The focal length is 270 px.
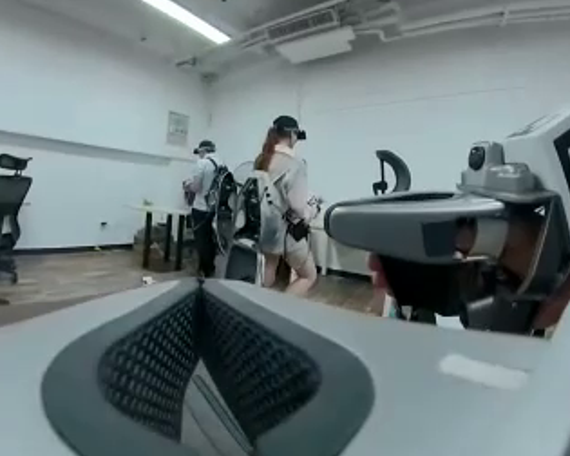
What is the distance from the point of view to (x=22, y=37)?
1516 millimetres

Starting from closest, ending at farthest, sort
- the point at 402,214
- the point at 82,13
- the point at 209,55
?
the point at 402,214, the point at 82,13, the point at 209,55

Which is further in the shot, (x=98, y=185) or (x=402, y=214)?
(x=98, y=185)

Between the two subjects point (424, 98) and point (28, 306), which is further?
point (424, 98)

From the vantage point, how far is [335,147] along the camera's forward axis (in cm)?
352.1

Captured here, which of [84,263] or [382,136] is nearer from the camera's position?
[84,263]

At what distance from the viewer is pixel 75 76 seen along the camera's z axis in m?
2.22

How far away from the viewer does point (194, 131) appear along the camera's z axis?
416.2cm

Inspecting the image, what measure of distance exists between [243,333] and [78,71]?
3.69 m

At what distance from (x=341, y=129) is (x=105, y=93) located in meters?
3.13

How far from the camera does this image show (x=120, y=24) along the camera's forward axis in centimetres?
230.7

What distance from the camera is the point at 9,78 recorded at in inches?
62.20

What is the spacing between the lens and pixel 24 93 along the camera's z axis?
5.808 ft

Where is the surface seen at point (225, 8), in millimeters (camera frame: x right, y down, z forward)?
(-603, -2770, 2696)

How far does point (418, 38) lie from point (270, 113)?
2260 mm

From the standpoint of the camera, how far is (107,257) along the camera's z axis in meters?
3.02

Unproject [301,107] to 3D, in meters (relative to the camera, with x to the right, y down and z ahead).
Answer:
(0.291, -1.651, 3.659)

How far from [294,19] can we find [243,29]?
102.7 cm

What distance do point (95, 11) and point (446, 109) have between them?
4.31 meters

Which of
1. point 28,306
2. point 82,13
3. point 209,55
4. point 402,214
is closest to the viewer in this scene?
point 402,214

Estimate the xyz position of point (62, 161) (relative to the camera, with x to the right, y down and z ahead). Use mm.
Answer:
(-2556, -649, 2417)

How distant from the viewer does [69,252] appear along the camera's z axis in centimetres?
276.7

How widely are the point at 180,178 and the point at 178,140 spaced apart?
0.63 m
